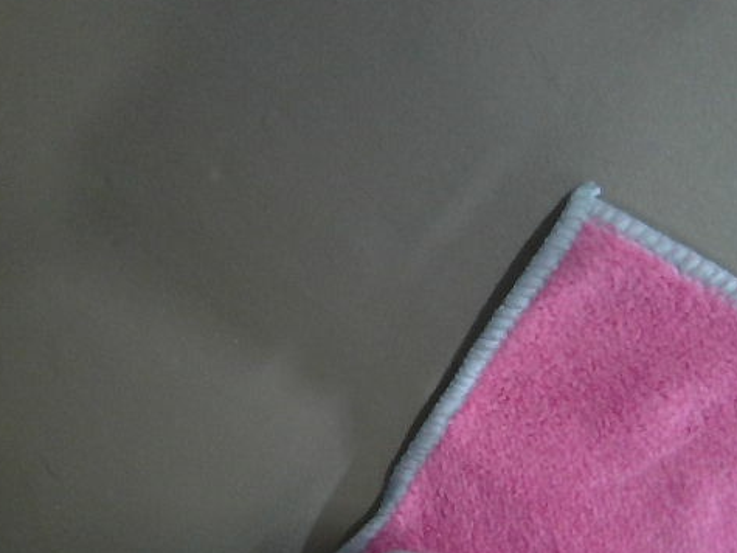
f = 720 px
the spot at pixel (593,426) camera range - 19.6cm.
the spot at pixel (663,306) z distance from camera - 19.2cm.
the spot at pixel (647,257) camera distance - 18.8cm.
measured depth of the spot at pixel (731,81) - 18.6cm.
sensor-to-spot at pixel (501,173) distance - 18.9cm.
